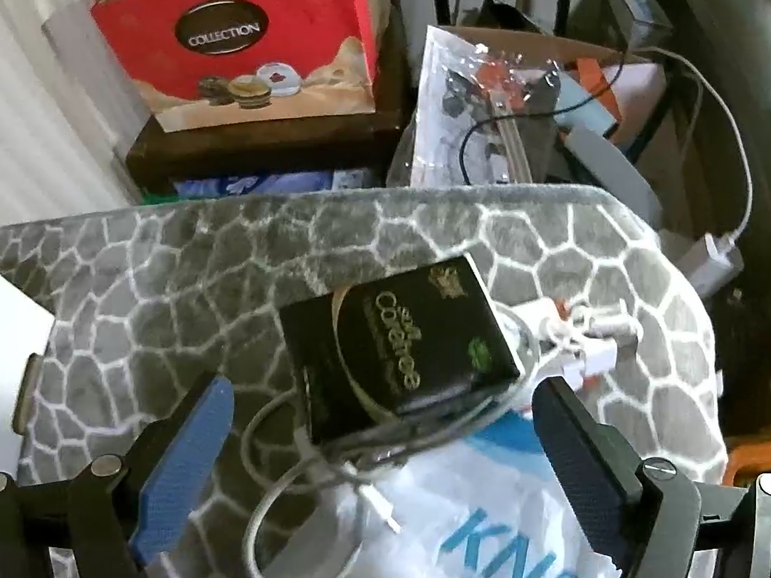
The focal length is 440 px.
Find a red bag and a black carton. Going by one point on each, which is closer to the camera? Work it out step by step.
Red bag: at (243, 35), depth ~ 43.5 cm
Black carton: at (401, 348), depth ~ 13.9 cm
Compare the depths: 13.9 < 43.5
Closer to the camera: black carton
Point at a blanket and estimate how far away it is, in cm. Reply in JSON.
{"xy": [165, 284], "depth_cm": 21.6}
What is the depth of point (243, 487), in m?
0.159
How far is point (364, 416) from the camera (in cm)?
12.8
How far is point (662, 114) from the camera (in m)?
0.452
